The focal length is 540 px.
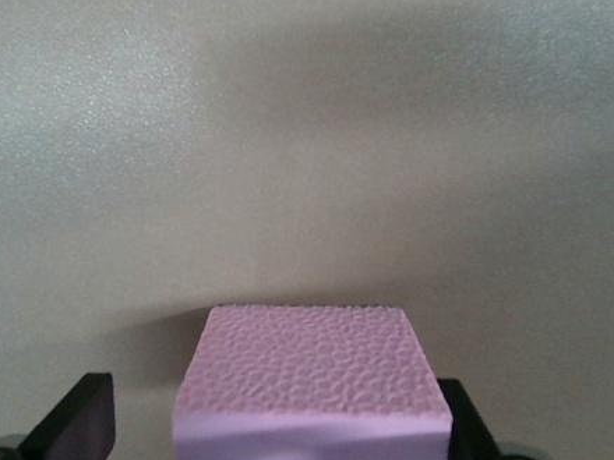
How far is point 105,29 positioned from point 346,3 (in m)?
0.07

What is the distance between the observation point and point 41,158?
16.2 cm

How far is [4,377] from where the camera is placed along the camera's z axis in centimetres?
18.0

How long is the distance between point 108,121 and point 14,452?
0.298 feet

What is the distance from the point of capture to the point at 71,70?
0.509ft

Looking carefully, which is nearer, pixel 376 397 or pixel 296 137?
pixel 376 397

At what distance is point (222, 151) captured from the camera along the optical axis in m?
0.16

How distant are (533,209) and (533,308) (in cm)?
3.3

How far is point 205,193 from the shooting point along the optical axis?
0.17m

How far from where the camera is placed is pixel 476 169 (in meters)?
0.16

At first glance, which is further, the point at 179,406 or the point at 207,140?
the point at 207,140

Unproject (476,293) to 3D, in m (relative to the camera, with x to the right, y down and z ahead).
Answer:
(0.054, 0.020, 0.174)

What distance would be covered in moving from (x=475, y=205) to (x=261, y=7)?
87 mm

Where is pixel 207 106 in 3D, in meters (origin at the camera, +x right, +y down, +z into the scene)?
(-0.029, -0.037, 0.158)

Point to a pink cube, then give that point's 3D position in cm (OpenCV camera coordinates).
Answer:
(310,413), at (0.1, 3.9, 11.7)

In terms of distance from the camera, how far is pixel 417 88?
0.16 meters

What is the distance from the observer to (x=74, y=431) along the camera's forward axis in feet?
0.42
